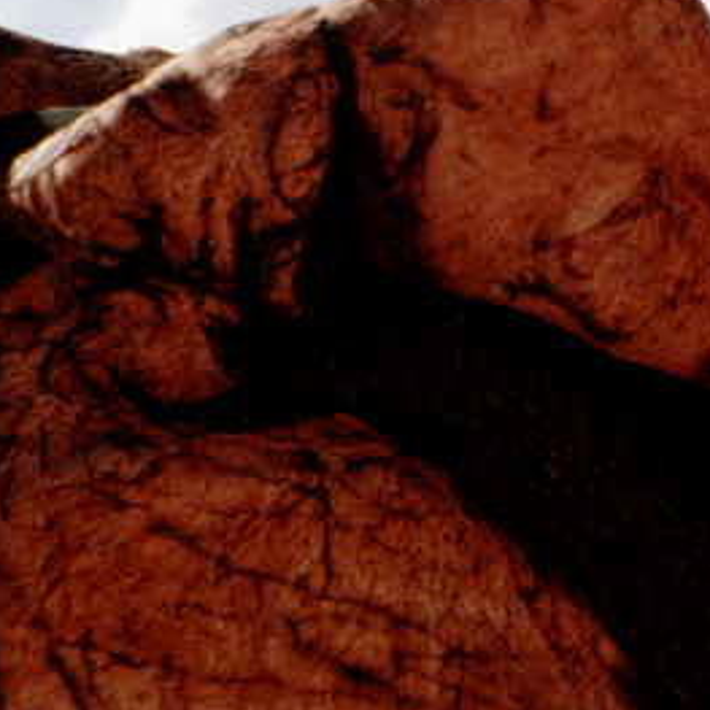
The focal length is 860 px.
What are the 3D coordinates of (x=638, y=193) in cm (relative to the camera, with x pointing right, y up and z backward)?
(221, 127, -645)

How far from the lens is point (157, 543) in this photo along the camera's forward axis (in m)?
5.10

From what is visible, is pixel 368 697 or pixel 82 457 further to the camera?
pixel 82 457

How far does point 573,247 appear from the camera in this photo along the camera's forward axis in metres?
6.48

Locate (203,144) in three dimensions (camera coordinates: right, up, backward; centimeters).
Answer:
(-99, 148, -652)

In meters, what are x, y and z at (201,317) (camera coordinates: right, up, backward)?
(-0.97, 0.25, -6.25)

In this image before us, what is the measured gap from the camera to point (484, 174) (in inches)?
263

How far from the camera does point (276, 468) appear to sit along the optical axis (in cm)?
539

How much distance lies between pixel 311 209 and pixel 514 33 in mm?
2240

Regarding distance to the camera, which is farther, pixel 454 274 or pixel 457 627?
pixel 454 274

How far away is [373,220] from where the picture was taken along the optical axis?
6.83m

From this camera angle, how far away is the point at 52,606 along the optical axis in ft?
16.1

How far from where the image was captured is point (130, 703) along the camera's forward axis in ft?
15.7

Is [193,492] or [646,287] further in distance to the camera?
[646,287]

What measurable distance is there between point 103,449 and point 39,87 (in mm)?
5441

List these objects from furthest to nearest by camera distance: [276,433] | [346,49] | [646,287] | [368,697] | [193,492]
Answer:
[346,49] > [646,287] > [276,433] > [193,492] > [368,697]

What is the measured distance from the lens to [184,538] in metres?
5.12

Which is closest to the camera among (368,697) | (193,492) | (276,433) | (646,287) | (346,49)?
(368,697)

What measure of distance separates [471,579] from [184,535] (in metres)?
1.64

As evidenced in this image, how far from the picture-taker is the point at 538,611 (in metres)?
5.12

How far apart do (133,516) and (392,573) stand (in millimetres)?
1456

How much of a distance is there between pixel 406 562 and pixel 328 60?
392 cm

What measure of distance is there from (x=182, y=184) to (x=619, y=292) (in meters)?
3.21
